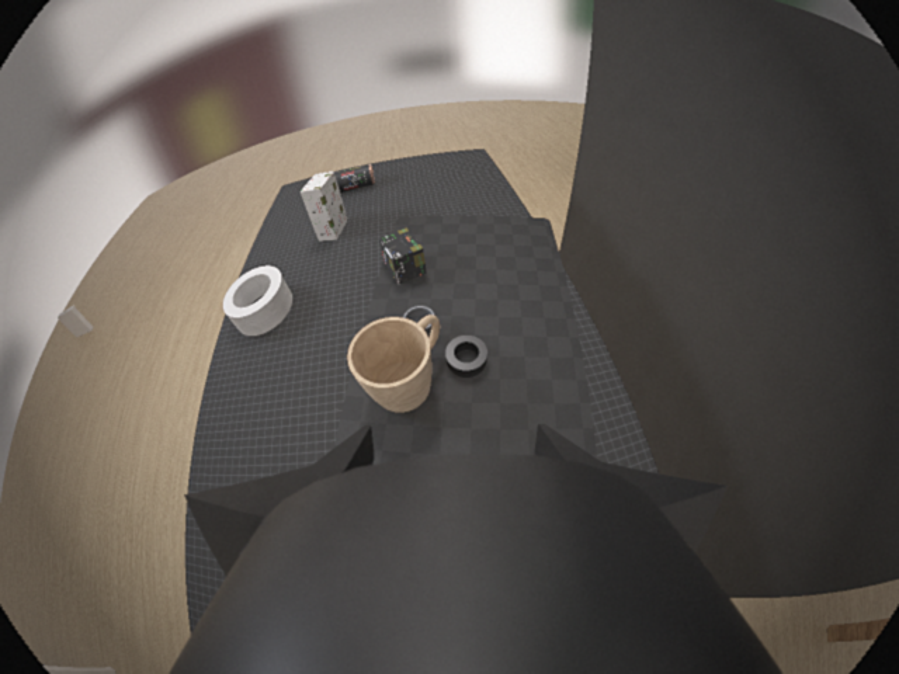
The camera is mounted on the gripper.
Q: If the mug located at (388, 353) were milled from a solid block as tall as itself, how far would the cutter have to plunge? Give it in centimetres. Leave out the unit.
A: 8
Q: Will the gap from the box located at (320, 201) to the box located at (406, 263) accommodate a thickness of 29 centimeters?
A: No.
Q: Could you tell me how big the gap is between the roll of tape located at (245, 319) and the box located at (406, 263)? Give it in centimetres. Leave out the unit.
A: 17
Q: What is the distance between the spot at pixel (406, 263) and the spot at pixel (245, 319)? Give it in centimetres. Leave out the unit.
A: 27
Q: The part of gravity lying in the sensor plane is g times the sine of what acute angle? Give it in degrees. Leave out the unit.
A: 36
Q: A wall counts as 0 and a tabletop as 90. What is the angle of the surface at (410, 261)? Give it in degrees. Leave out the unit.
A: 1
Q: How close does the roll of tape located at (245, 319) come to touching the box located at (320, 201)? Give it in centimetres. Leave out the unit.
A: 13
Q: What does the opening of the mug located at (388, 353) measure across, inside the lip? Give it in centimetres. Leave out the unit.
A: 8
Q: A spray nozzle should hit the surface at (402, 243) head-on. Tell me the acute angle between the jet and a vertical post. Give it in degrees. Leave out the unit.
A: 0
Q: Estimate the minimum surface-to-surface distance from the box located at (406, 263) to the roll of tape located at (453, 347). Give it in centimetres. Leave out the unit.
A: 15
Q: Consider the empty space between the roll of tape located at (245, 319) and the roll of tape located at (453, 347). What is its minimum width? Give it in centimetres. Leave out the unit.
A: 28
